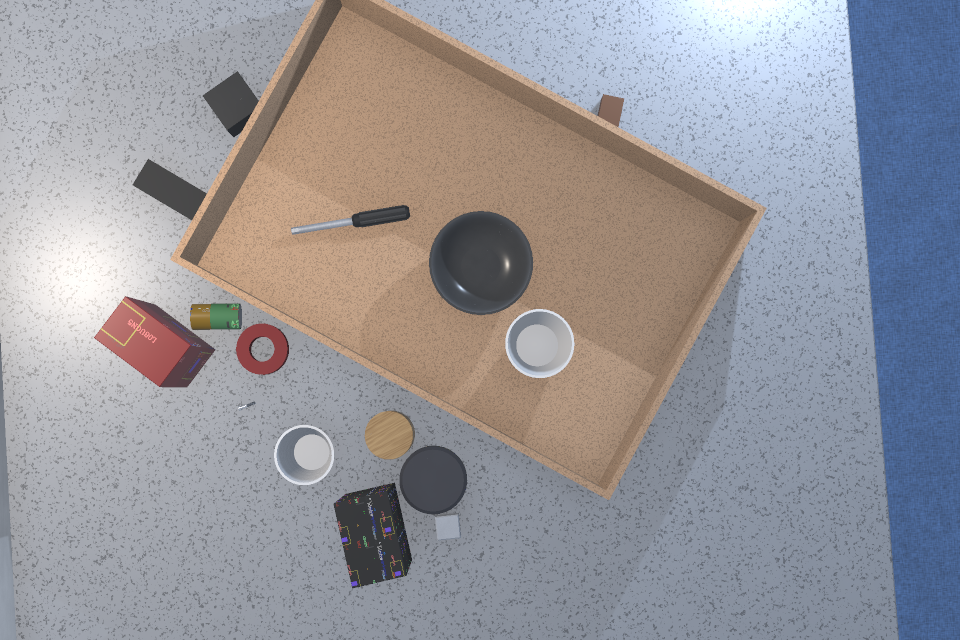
Let me check the distance from point (213, 278) to the bowl located at (481, 263). In m, please. Answer in a sentence.
Answer:
That's roughly 0.34 metres.
From this vantage point, how far off is the can located at (433, 480)? In m, please. Answer in a sentence.
Answer:
It's 1.87 metres away.
How far does the cube located at (448, 526) lie from the point of view of this shot? In m, please. Tell me briefly.
Answer:
Around 1.87 metres.
How far does the camera sit from the bowl located at (481, 263)? In m, please. Tell me briefly.
Answer:
Depth: 1.91 metres.
What's the distance from my viewpoint to the block located at (611, 109)? In m, please. Answer in a sentence.
Answer:
Its depth is about 1.89 metres.
Quick one: depth of point (278, 454)? In m, please. Answer in a sentence.
Answer:
I'd estimate 1.82 metres.
